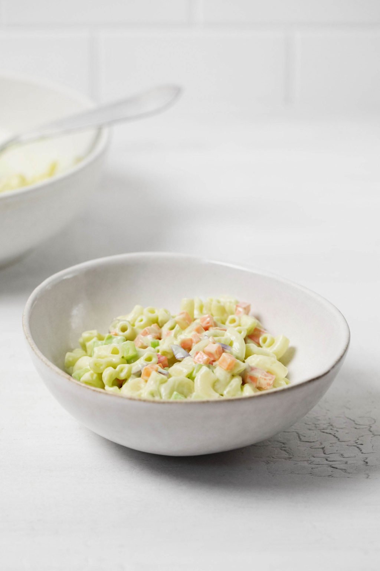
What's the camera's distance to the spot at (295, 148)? 100.2 cm.
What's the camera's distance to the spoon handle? 77.5 cm.
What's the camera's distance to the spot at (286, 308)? 58.0 cm.
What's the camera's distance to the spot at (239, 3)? 116.0 cm.
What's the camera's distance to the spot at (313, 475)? 51.5 cm.
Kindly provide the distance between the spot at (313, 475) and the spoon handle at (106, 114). 35.6 cm.
